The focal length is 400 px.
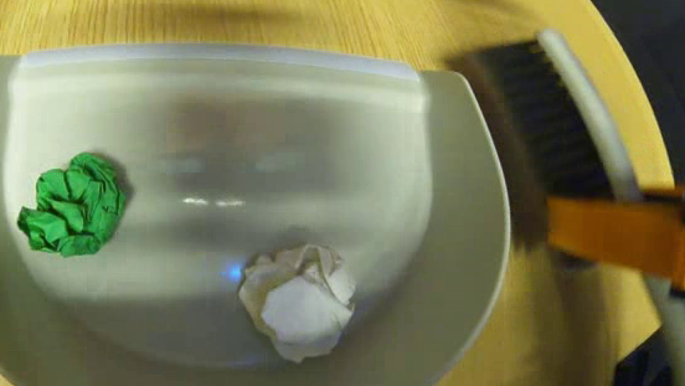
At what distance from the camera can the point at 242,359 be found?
131mm

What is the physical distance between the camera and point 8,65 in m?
0.111

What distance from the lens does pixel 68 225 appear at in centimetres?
10.8

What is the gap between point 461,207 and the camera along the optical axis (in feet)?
0.518

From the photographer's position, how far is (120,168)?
13.3 centimetres

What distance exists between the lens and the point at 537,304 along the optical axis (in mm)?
232

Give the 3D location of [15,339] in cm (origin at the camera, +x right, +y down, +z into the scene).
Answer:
(-9.7, 5.1, 8.2)

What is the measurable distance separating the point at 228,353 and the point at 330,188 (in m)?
0.083

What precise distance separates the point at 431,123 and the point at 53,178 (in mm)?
158

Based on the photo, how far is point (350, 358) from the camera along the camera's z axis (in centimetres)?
13.2

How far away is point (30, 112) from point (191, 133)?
0.070m

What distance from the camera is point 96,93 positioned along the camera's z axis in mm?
130

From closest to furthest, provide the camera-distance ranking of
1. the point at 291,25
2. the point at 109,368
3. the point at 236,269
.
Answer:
the point at 109,368
the point at 236,269
the point at 291,25

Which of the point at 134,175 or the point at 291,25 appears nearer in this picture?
the point at 134,175

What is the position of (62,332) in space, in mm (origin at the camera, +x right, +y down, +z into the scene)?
(-93, 54, 103)

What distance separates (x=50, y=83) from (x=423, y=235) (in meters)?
0.171

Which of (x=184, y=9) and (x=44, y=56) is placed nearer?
(x=44, y=56)

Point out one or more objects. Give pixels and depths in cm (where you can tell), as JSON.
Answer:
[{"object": "dustpan", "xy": [226, 371], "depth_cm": 12.4}, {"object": "small broom", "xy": [550, 124]}, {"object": "crumpled green paper ball", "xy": [72, 205], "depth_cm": 10.9}, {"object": "crumpled white paper ball", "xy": [297, 299], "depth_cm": 13.5}]
